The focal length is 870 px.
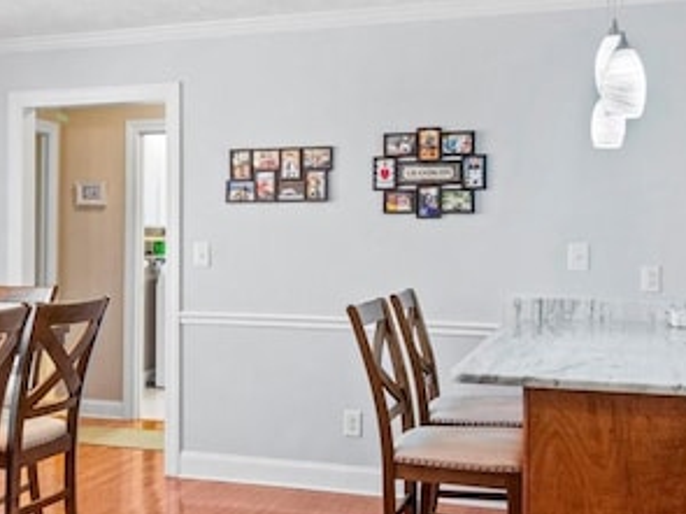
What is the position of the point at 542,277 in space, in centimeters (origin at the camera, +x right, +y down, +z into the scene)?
(90, 9, 398)

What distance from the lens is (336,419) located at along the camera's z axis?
13.9 feet

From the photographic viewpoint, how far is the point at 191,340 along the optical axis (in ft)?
14.6

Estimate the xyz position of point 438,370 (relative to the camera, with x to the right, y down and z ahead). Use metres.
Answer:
(0.45, 0.54, 4.13)

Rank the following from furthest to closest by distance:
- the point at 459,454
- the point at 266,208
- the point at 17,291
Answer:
the point at 266,208
the point at 17,291
the point at 459,454

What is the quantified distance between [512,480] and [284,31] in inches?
102

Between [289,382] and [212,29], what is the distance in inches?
72.1

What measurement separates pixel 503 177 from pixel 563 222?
13.2 inches

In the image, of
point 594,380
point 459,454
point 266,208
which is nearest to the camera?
point 594,380

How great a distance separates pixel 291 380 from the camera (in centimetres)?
431

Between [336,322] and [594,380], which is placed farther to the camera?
[336,322]

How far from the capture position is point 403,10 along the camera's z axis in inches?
161

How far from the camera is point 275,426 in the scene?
434 cm

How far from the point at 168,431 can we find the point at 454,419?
1.89 meters

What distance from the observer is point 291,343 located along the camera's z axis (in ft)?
14.2

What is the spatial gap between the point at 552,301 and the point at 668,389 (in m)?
1.82

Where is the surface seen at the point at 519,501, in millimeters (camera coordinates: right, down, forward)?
(510, 709, 2564)

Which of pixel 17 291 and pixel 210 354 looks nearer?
pixel 17 291

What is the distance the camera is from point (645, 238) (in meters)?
3.86

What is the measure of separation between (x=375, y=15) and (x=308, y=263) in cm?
124

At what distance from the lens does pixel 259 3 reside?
4.03 metres

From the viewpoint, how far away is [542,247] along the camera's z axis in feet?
13.0
